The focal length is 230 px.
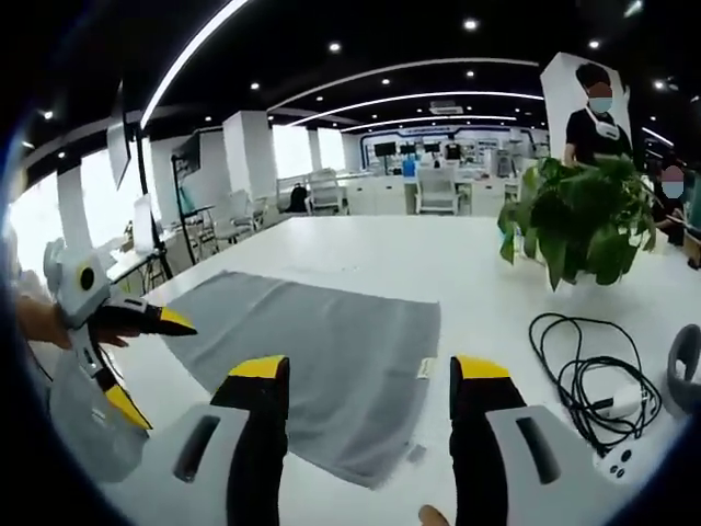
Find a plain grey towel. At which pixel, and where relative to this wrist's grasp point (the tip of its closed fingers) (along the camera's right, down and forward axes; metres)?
(318, 352), offset (-0.083, 0.101, 0.220)

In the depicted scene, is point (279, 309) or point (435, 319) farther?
point (279, 309)

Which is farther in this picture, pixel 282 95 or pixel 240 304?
pixel 282 95

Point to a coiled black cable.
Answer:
(581,367)

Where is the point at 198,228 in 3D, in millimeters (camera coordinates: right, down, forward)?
(-1814, -299, 2095)

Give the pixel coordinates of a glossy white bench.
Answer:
(438,258)

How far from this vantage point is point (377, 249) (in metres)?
0.733

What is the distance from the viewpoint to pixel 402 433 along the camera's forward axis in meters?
0.204

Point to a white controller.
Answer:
[623, 456]

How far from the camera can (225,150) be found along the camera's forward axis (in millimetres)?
4383

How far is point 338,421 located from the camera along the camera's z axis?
22.9 centimetres

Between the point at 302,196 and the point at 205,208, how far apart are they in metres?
1.379

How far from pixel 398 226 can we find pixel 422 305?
0.546 m

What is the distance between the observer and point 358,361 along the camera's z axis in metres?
0.324

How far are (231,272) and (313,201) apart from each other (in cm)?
256.0

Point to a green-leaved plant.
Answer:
[581, 219]

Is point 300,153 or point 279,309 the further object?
point 300,153

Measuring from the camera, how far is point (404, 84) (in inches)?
153.32

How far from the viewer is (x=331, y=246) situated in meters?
0.810

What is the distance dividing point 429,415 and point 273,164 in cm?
528.1

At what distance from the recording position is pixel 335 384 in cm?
28.5

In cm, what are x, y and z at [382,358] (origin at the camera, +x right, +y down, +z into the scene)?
(3.0, 15.4, 32.2)
